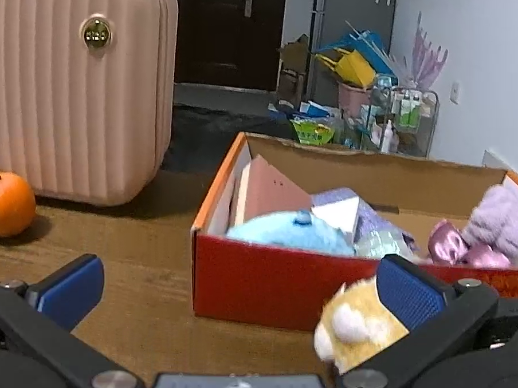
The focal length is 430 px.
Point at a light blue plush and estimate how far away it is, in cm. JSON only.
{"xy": [302, 231], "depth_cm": 25.9}
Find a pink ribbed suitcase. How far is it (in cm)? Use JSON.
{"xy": [41, 60], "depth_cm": 35.4}
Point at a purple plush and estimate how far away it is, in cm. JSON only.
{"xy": [502, 224], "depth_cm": 27.3}
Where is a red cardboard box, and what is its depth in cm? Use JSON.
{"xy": [267, 285], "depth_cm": 26.5}
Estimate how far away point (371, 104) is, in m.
2.165
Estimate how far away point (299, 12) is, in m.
4.419
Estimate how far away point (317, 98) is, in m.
2.949
